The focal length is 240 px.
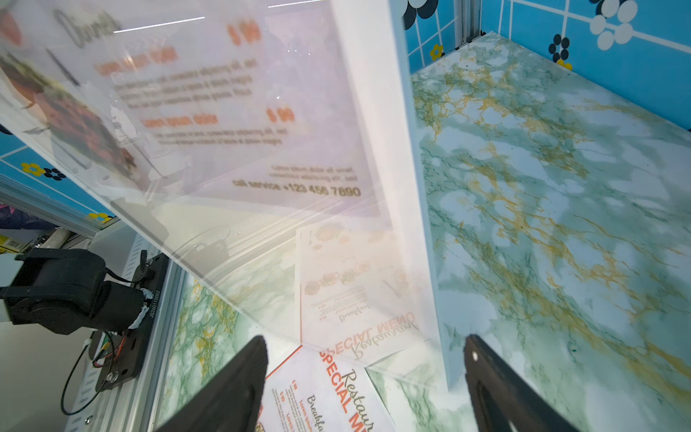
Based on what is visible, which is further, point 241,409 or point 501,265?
point 501,265

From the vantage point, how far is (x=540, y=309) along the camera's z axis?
0.228m

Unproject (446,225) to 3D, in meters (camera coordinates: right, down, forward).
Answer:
(0.110, 0.016, 0.303)

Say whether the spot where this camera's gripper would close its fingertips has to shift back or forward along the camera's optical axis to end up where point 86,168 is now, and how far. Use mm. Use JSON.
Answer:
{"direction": "forward", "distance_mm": 50}

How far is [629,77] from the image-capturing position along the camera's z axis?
0.961 feet

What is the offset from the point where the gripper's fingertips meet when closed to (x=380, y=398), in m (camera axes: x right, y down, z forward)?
(0.020, 0.119, 0.140)

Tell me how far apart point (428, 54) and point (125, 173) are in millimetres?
598

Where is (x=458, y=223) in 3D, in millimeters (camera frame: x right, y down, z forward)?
(123, 13, 300)

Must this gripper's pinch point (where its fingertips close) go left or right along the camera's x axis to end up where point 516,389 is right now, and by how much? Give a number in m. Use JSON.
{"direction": "right", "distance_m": 0.043}

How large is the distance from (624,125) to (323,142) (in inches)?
16.05

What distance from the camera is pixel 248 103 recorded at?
0.073m

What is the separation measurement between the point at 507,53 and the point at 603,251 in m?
0.361

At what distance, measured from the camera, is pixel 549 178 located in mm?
290

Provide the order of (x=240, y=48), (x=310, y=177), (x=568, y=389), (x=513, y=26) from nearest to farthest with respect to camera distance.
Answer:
(x=240, y=48) → (x=310, y=177) → (x=568, y=389) → (x=513, y=26)

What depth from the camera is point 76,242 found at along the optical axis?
63.0 cm

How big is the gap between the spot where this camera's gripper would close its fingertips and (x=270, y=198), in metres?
0.069

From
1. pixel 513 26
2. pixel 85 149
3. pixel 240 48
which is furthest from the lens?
pixel 513 26

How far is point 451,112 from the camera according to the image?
1.324 ft

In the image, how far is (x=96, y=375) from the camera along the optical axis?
367 millimetres

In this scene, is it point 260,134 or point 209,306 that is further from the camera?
point 209,306

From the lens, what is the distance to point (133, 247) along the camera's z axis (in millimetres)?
527

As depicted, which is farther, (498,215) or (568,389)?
(498,215)

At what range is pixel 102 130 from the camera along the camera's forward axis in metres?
0.116

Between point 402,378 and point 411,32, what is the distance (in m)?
0.582

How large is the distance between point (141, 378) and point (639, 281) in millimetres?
597

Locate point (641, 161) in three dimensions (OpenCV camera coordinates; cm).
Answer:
(31.1, -5.1, 26.5)
